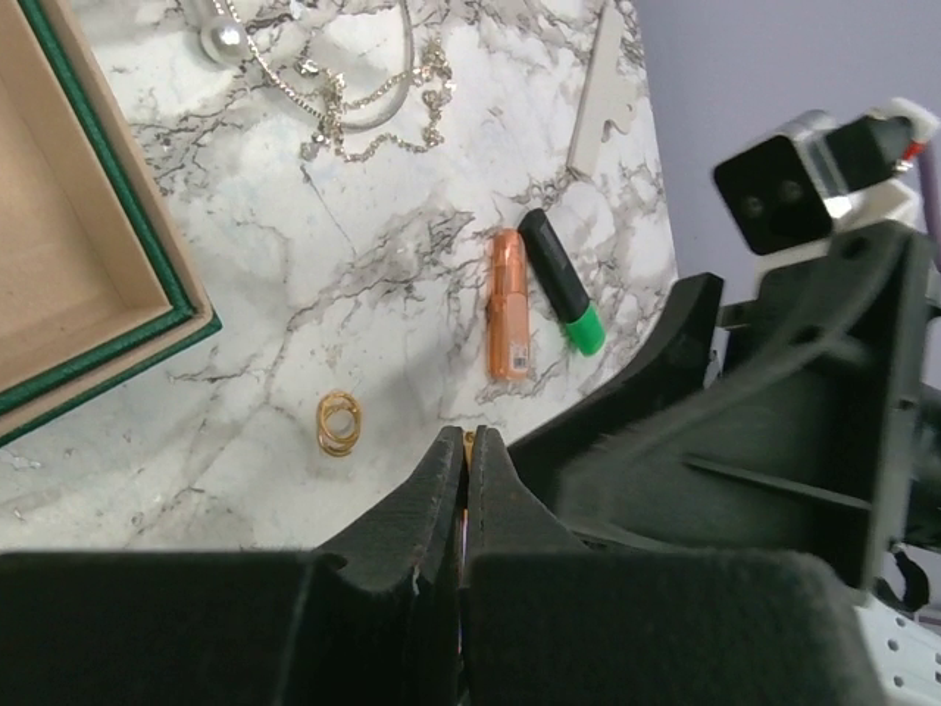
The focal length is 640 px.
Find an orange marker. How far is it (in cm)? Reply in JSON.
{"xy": [506, 305], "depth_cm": 35.4}
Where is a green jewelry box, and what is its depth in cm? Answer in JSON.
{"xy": [38, 294], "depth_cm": 14.5}
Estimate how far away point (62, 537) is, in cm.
18.4
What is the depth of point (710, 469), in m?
0.153
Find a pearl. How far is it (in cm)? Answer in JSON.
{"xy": [224, 40], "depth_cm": 22.2}
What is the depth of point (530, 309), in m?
0.393
